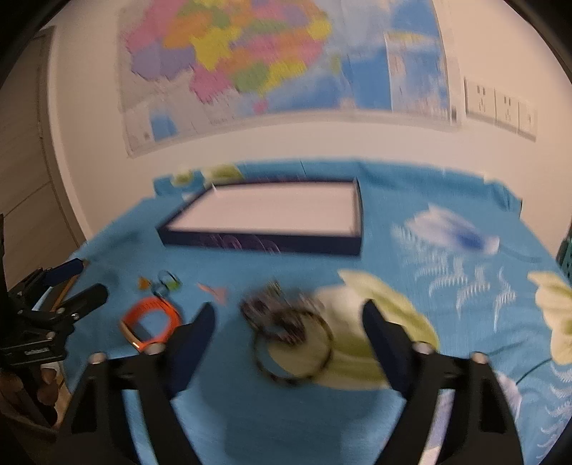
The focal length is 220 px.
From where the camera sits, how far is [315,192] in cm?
38.4

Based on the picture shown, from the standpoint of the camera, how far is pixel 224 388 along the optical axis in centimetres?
13.2

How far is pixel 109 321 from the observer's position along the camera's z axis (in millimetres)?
183

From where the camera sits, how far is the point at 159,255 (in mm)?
283

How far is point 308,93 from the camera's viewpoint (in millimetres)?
366

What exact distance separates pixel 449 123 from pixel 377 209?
0.909 ft

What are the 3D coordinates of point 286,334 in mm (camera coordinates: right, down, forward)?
(-1, 70, 166)

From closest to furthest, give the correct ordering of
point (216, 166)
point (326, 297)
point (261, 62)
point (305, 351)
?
point (305, 351) < point (326, 297) < point (261, 62) < point (216, 166)

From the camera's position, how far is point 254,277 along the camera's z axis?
9.03 inches

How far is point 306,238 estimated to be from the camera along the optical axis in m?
0.24

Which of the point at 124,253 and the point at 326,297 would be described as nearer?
the point at 326,297

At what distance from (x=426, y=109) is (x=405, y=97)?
50mm

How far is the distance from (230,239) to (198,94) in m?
0.42

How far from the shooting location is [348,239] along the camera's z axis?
22.4 cm

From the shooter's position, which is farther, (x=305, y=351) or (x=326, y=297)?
(x=326, y=297)

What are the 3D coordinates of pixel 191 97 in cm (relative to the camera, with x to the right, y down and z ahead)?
(-24.0, -37.5, 41.8)

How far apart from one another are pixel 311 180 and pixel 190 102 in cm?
38.3

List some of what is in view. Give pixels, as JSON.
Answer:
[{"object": "brownish bangle", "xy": [324, 330]}]
